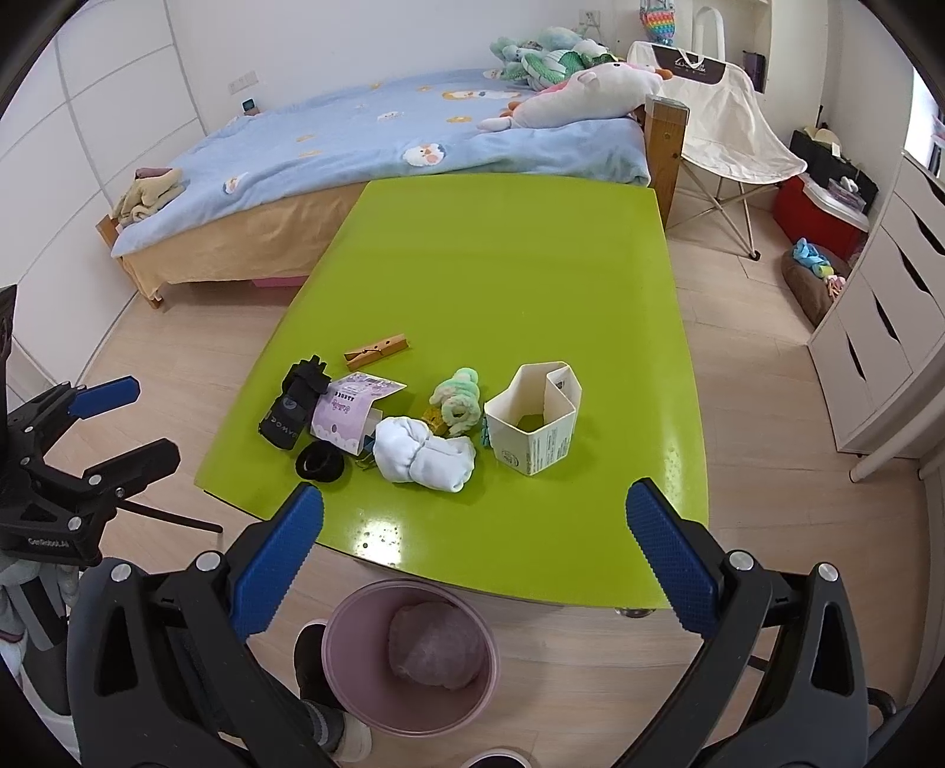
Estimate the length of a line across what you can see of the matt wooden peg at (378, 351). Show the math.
Physical span ≈ 6.1 cm
Opposite edges: (345, 363), (407, 341)
Span in the image = sqrt((407 - 345)^2 + (363 - 341)^2) = 66 px
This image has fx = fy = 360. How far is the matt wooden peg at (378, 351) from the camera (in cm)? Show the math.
Distance = focal length * physical span / span in the image = 360 * 6.1 / 66 = 33.3 cm
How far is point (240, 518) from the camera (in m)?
0.644
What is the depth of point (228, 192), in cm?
66.7
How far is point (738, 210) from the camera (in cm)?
107.1
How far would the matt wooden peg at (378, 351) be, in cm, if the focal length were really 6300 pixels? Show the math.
Distance = focal length * physical span / span in the image = 6300 * 6.1 / 66 = 582.3 cm
